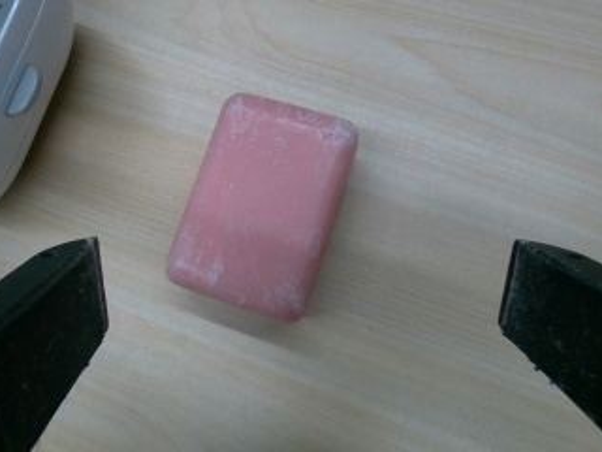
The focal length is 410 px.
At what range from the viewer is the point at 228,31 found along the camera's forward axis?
0.613 feet

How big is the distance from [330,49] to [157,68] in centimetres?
8.0

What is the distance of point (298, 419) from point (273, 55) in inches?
6.07

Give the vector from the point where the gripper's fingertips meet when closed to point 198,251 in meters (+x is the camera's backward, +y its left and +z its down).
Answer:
(-0.029, 0.035, 0.002)

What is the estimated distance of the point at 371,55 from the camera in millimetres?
181

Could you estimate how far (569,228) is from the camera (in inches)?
6.52

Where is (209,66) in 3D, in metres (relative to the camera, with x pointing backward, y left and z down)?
(-0.184, 0.042, -0.073)

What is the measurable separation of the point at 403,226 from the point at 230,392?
0.096 m

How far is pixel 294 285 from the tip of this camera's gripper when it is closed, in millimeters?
29

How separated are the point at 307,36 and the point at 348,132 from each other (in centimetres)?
6.6

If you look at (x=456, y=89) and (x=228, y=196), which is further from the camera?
(x=456, y=89)

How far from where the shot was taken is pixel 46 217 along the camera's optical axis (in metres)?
0.177

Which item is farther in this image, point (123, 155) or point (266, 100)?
point (123, 155)

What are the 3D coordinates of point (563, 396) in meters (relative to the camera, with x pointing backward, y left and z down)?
(-0.156, -0.095, 0.062)

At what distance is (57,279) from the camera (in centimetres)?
6.9

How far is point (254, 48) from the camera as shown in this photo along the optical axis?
0.606 feet

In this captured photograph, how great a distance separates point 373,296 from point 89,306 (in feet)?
0.368

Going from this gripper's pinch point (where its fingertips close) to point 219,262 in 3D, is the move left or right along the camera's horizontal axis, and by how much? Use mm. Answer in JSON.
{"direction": "left", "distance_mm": 28}

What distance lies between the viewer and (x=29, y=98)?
0.137m

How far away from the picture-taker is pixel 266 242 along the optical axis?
14.1 cm

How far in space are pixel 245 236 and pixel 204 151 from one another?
2.23 inches

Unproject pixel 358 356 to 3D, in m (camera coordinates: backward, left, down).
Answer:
(-0.162, -0.022, 0.051)

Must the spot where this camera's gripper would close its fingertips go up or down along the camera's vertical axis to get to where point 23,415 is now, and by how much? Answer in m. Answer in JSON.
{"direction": "down", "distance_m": 0.023}

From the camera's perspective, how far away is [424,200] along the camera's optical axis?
0.170 meters

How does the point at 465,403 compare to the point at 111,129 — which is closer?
the point at 465,403
